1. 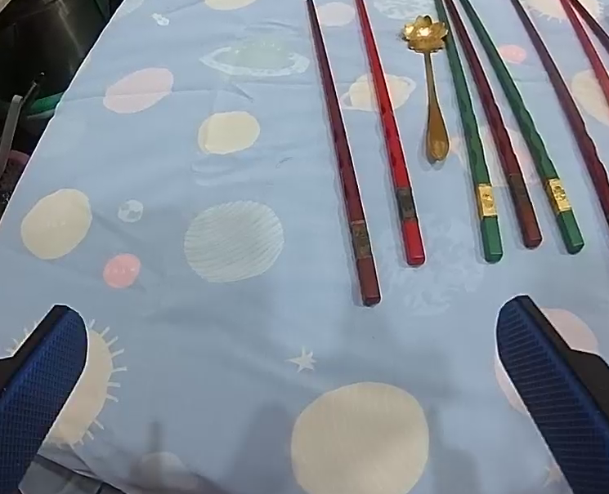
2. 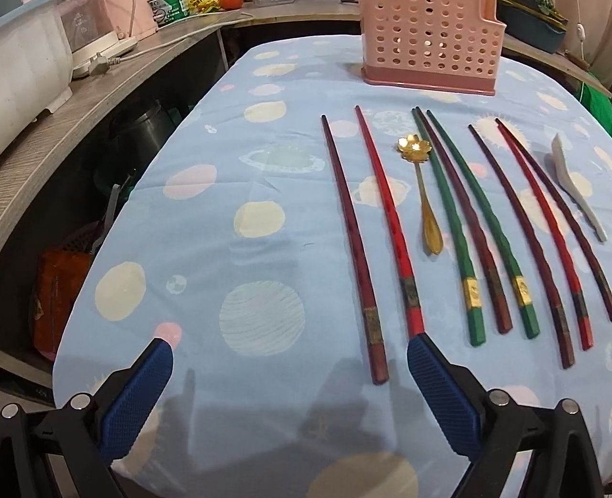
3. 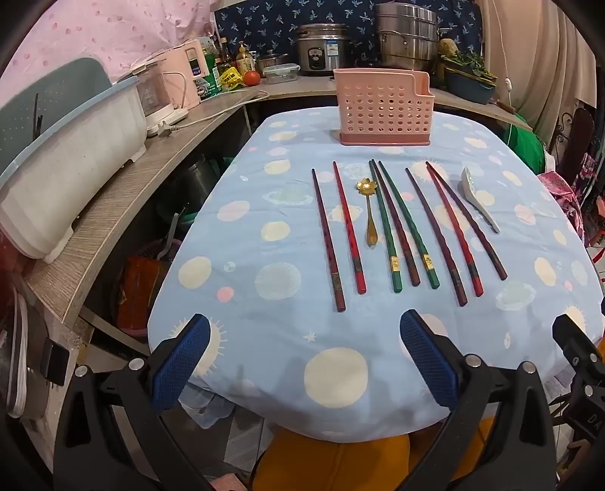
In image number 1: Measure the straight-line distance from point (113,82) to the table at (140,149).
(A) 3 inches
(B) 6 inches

A

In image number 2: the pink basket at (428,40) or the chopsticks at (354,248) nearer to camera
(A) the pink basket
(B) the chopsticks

B

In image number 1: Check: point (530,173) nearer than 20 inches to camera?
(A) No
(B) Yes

B

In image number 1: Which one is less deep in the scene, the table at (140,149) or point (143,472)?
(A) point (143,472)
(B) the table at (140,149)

A

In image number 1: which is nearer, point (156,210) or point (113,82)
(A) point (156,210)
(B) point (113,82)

A

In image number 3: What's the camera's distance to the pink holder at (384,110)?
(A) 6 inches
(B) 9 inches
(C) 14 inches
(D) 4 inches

C

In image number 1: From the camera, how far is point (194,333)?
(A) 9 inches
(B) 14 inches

A

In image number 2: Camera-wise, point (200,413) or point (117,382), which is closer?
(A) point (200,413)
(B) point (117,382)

B

